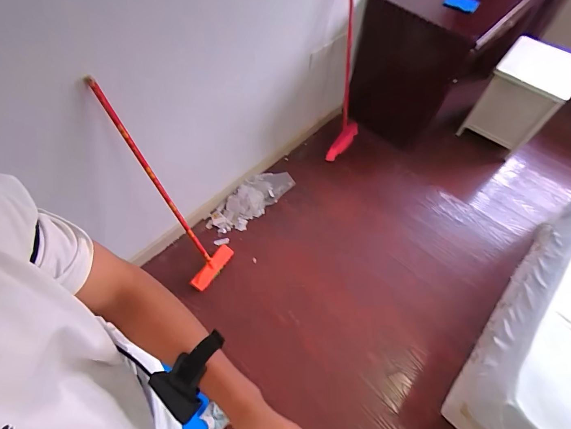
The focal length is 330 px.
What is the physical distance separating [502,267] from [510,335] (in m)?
0.67

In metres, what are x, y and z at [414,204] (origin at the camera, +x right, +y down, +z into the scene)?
(0.798, -0.059, 2.044)

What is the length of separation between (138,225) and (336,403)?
3.601 feet

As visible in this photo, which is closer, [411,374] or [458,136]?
[411,374]

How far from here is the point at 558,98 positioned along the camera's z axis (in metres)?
1.91

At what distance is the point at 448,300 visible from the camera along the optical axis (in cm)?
168.9

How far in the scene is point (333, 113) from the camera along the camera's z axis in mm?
2245

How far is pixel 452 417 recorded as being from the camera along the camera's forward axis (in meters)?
1.32

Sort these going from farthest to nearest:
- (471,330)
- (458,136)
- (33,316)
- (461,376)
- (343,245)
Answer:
(458,136) > (343,245) > (471,330) > (461,376) > (33,316)

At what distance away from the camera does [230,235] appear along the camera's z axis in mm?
1769

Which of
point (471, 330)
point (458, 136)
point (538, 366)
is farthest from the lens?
point (458, 136)

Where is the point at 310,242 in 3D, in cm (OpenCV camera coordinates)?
(14.0, 16.0, 188.0)

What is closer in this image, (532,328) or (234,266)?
(532,328)

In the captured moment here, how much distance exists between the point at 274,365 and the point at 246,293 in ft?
1.17

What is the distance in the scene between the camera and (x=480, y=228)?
1.94 m

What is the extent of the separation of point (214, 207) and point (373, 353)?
3.655 feet

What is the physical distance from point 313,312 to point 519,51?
208.2cm

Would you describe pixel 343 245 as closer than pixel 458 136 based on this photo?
Yes

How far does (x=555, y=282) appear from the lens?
1.22 meters

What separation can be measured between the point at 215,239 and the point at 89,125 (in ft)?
2.89

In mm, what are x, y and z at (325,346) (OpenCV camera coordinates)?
(184, 605, 1511)

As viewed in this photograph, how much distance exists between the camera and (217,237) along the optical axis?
1.79 metres

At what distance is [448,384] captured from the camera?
1416 millimetres
